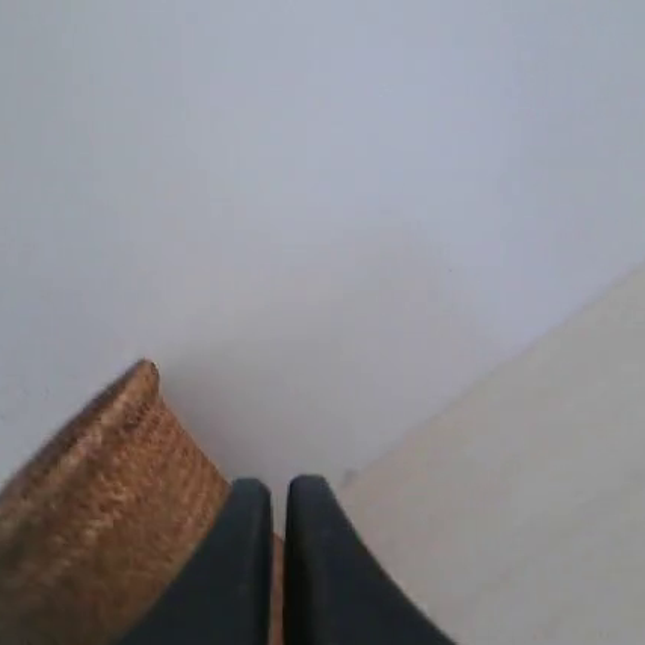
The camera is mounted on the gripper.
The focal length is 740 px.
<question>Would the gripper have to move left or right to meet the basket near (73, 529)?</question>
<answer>left</answer>
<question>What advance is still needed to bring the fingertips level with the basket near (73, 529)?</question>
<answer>approximately 324 mm</answer>
